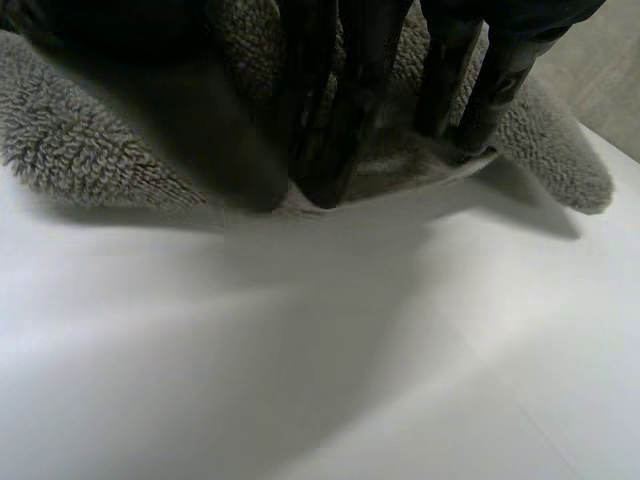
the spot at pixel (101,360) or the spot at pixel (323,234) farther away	The spot at pixel (323,234).
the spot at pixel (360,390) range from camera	4.8 inches.
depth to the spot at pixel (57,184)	5.3 inches.
